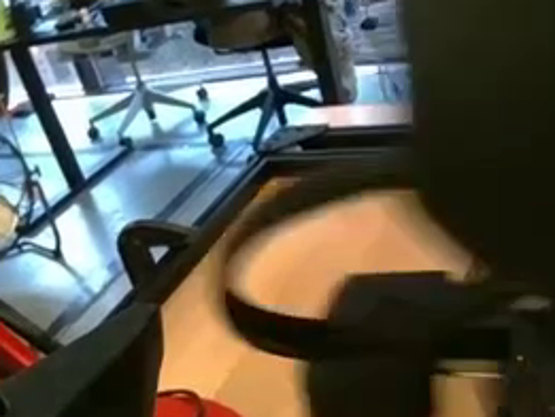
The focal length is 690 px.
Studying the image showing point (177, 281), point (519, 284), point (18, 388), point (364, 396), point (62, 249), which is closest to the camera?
point (18, 388)

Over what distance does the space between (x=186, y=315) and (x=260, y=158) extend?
0.241 meters

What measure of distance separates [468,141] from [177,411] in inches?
13.81

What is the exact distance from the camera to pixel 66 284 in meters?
2.483

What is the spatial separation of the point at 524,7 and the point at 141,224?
1.839ft

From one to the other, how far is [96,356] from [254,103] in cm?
309.5

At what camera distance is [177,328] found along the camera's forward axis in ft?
1.732

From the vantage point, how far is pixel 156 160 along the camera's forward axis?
3.300m

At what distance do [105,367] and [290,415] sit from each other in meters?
0.357

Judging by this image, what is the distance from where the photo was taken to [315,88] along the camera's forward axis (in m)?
2.911

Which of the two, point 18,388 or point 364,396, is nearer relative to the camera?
point 18,388

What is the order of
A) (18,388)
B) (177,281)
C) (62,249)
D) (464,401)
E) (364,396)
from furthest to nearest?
(62,249), (177,281), (464,401), (364,396), (18,388)

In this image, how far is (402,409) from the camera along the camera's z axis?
179 millimetres

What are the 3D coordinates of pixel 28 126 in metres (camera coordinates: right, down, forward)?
(-1.326, -0.435, 3.641)

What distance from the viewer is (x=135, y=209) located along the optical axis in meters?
2.886

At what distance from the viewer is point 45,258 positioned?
2.720m

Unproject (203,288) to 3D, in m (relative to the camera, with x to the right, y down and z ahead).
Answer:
(-0.062, 0.066, 0.571)

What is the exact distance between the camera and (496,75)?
0.269 feet

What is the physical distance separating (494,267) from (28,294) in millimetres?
2586

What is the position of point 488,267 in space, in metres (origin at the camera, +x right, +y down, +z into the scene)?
(0.029, 0.008, 0.096)

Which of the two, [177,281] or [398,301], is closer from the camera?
[398,301]

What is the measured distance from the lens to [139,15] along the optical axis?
2170 mm
